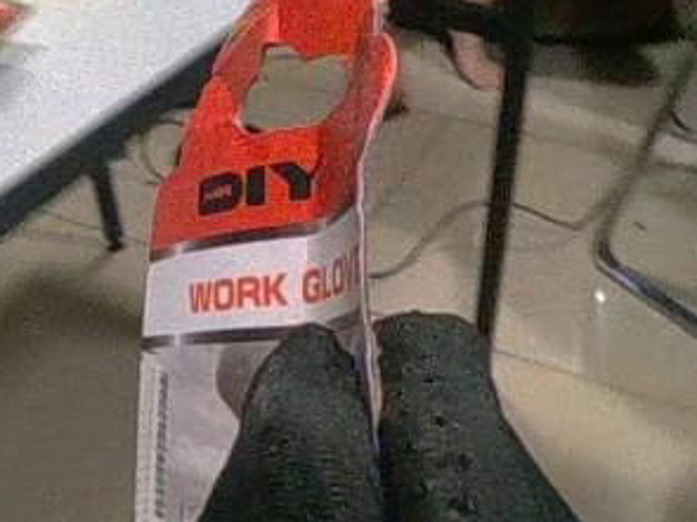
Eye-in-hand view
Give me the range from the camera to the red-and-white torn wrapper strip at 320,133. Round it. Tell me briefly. About 11 cm.
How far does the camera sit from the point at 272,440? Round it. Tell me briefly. I'd estimate 7 cm.
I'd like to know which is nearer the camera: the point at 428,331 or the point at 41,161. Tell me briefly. The point at 428,331 is in front.
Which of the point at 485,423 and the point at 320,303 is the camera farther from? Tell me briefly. the point at 320,303
